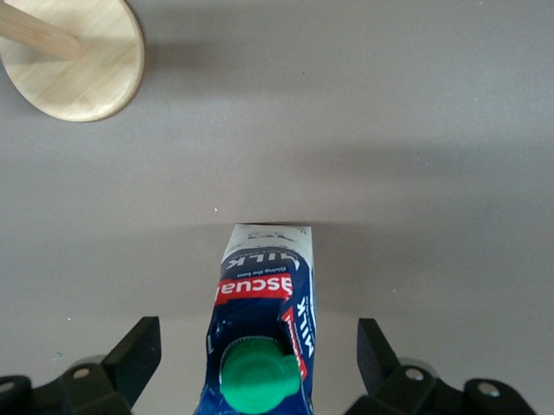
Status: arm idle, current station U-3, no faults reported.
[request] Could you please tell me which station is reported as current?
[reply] The current station is U-3.
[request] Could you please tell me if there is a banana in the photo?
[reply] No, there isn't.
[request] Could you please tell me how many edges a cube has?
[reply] A cube has twelve edges.
[request] Please give distance of the point at column 487, row 382 from the green cap near column 258, row 380. In centimeters, please. Reply in plain English.
[reply] ~9 cm
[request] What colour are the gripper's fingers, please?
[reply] The gripper's fingers are black.
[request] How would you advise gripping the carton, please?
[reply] Gently by its sides, keeping it upright.
